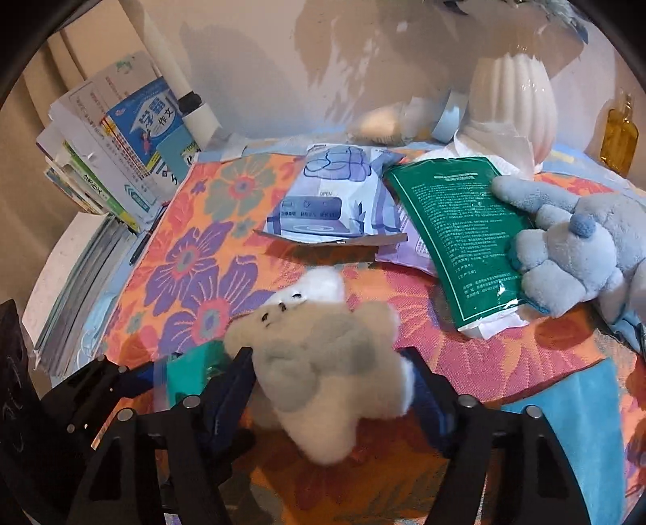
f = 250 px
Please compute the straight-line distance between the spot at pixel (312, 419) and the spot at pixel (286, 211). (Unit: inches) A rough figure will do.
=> 5
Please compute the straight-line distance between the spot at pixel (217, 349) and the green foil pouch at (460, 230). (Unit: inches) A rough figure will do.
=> 6
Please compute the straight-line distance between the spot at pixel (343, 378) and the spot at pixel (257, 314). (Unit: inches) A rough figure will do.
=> 2
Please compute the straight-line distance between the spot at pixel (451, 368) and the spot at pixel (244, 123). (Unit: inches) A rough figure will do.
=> 17
